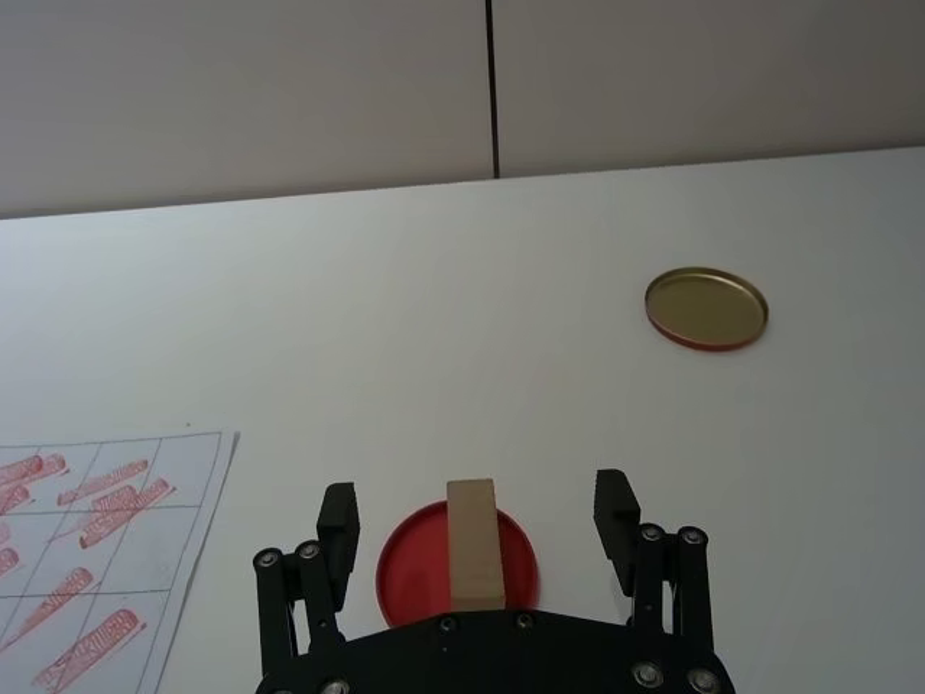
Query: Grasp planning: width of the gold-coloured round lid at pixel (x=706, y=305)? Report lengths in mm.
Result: 64 mm
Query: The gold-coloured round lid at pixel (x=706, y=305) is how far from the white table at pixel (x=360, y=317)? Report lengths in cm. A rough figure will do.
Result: 20 cm
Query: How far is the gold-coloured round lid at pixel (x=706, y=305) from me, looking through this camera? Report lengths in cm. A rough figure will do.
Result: 31 cm
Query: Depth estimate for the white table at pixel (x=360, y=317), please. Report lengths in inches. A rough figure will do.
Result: 13 in
